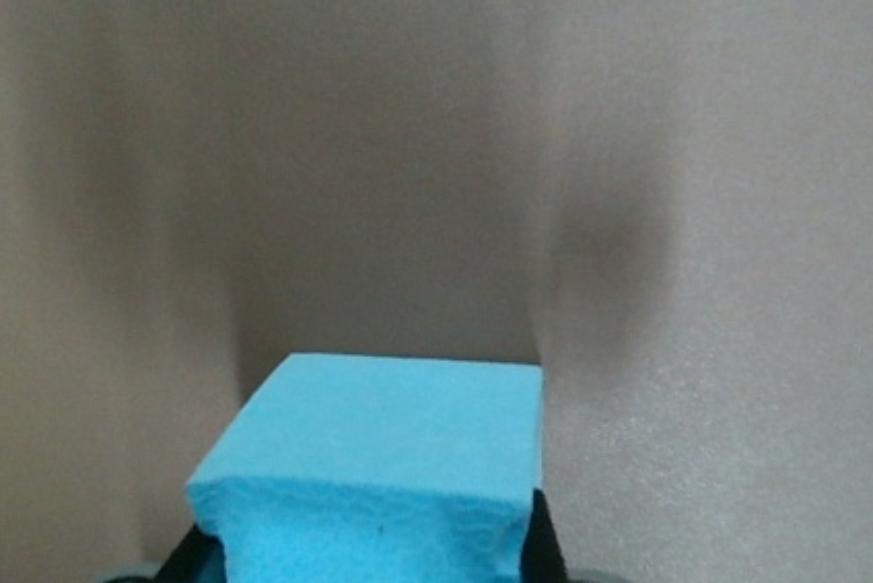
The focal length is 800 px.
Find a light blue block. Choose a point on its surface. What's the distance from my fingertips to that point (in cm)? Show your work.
Where the fingertips would meet: at (380, 555), depth ≈ 16.4 cm
Light blue block: at (367, 491), depth ≈ 12.3 cm
Ahead = object depth - fingertip depth = 12.3 - 16.4 = -4.1 cm
Right of the fingertips ≈ 0.1 cm
Down from the fingertips ≈ -2.6 cm
Straight-line distance = sqrt(ahead^2 + right^2 + down^2) = sqrt((-4.1)^2 + 0.1^2 + (-2.6)^2) = 4.9 cm
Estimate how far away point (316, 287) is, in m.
0.183
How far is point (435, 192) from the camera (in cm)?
17.5
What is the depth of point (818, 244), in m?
0.167
